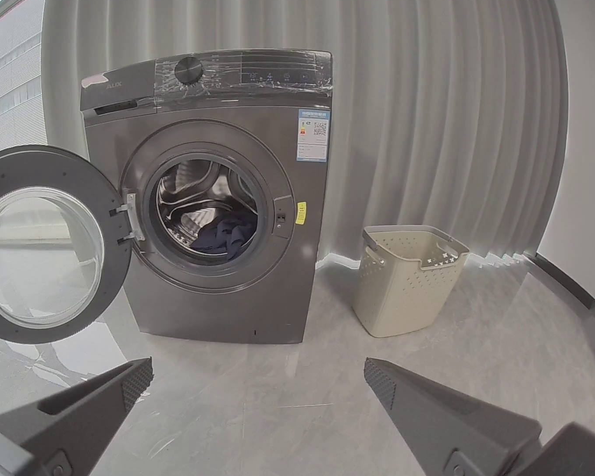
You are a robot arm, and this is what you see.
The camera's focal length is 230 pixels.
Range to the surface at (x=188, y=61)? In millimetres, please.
About 355 millimetres
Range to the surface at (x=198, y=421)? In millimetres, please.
About 457 millimetres
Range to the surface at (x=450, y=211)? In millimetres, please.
About 1280 millimetres
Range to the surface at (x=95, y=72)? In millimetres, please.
About 645 millimetres
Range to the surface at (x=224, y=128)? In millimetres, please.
About 439 millimetres
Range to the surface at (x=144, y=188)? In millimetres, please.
About 467 millimetres
